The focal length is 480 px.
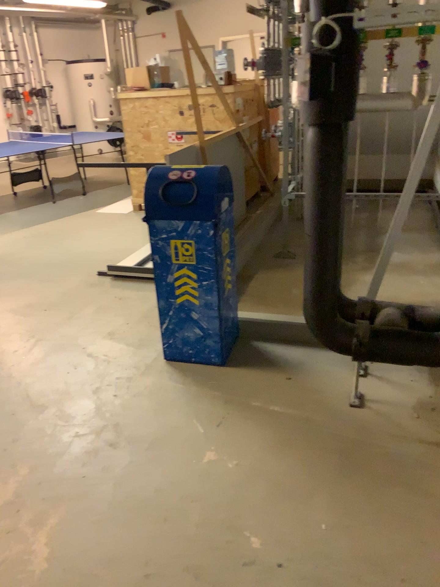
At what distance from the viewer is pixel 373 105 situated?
11.2ft

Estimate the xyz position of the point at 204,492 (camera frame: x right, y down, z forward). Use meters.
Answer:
(-0.06, 0.81, 1.89)

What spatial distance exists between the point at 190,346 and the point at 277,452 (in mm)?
850

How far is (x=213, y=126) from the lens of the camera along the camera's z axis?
15.5ft

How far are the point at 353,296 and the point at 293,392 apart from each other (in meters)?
1.27

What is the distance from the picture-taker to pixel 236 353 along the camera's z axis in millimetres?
2850

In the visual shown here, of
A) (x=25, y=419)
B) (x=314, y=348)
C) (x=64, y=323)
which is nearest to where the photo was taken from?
(x=25, y=419)

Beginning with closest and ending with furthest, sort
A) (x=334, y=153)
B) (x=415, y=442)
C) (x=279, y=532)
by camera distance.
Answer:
(x=279, y=532), (x=334, y=153), (x=415, y=442)

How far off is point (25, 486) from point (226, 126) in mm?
3819

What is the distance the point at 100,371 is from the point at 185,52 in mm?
2661

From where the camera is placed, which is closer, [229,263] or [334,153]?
[334,153]

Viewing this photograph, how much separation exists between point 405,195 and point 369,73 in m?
2.26

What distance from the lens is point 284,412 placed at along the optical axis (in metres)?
2.32

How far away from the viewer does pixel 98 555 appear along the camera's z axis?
1.67 meters

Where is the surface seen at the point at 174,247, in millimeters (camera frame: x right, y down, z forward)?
(-230, -202, 2482)

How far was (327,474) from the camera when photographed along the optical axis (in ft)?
6.36

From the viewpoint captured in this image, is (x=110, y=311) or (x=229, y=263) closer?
(x=229, y=263)

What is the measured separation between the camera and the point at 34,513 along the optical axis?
1853mm

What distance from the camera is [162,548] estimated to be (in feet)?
5.52

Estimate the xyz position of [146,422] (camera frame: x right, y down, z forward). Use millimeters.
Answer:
(-346, 644, 2314)

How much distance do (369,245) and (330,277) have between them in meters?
2.35

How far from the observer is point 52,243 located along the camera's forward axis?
16.3ft

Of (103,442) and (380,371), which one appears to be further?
(380,371)
